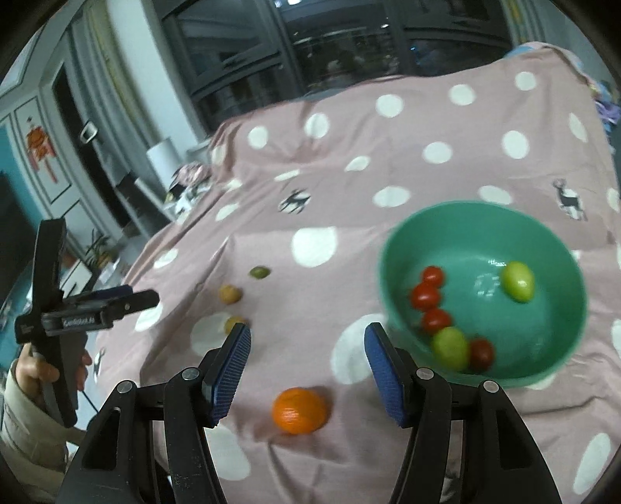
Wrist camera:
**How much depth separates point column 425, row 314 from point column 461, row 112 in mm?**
190 millimeters

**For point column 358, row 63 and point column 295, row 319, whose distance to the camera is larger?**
point column 358, row 63

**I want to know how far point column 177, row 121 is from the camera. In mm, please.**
1107 millimeters

